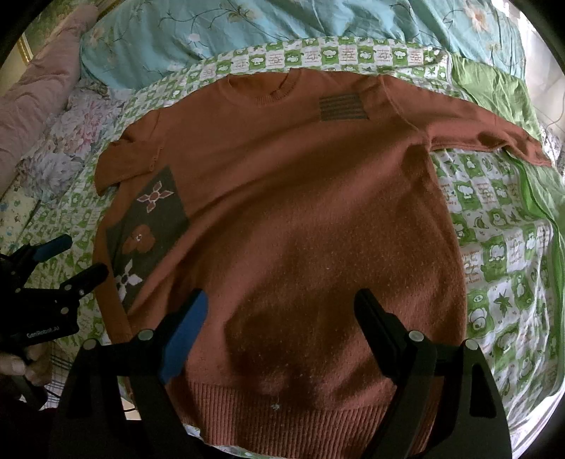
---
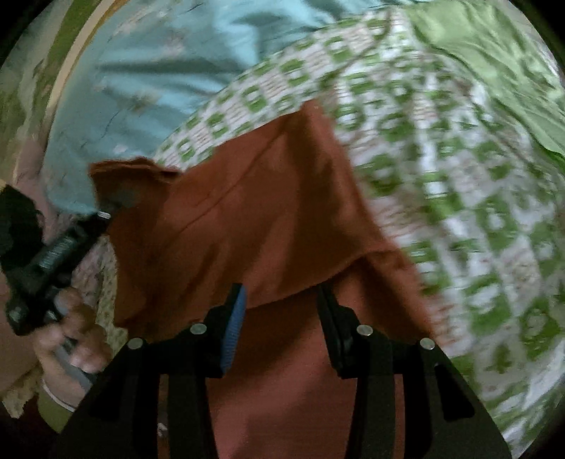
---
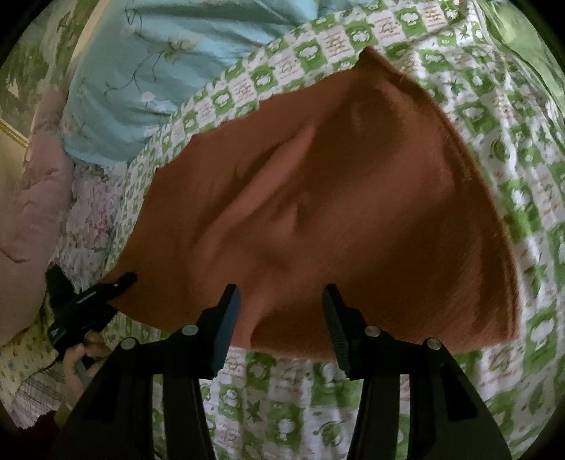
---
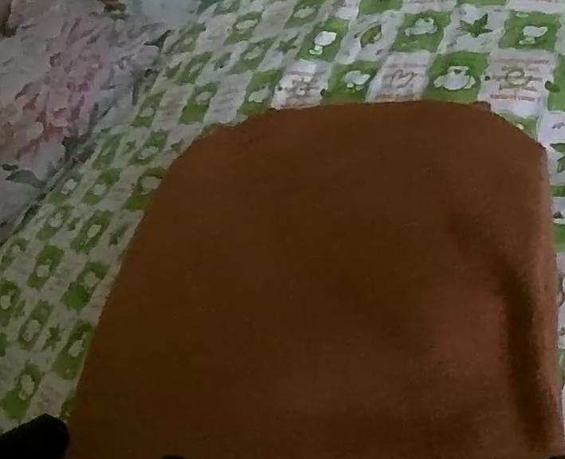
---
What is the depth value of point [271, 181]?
10.6 in
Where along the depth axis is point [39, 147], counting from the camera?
19.8 in
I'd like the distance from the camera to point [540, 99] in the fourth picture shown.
10.0 in
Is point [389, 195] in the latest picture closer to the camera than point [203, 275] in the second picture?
yes
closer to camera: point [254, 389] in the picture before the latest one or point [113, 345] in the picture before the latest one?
point [254, 389] in the picture before the latest one
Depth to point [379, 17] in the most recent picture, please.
13.9 in
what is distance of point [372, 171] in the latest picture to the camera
9.1 in
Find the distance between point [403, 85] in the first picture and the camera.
11.1 in
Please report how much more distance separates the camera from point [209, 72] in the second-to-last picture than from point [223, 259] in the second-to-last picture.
3.8 in
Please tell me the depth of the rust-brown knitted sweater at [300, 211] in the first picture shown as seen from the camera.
8.1 in
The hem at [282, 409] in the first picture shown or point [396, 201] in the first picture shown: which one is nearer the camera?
the hem at [282, 409] in the first picture shown
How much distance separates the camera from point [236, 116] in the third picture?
11.6 in
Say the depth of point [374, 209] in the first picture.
7.7 in
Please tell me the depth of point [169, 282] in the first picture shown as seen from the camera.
8.2 in
